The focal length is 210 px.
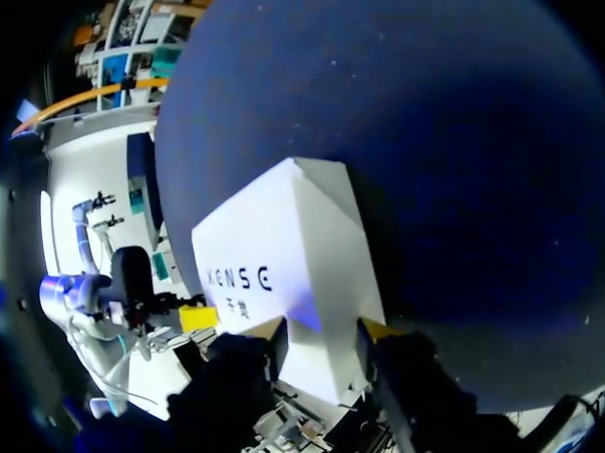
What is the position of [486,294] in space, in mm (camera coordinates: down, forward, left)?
(34, 74, -95)

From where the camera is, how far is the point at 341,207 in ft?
0.353

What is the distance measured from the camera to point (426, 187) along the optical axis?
90 mm

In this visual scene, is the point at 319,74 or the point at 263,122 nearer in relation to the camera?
the point at 319,74

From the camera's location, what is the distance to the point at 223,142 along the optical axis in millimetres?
218

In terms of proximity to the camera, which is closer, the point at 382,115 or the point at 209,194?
the point at 382,115

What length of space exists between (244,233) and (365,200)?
78mm

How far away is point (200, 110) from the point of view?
0.842 feet

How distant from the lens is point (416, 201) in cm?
9.5

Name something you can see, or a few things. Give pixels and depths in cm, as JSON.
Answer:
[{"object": "box", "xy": [285, 251], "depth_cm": 10.5}]

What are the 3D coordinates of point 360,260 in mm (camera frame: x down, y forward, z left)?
(18, 111, -32)

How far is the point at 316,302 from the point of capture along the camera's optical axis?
93 millimetres

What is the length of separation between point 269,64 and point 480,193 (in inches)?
7.21

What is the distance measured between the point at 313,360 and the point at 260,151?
16.4cm

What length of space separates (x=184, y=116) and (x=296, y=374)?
0.433m

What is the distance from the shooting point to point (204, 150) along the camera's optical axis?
26.1 centimetres

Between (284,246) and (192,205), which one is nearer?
(284,246)

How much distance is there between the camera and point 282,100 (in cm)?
14.2
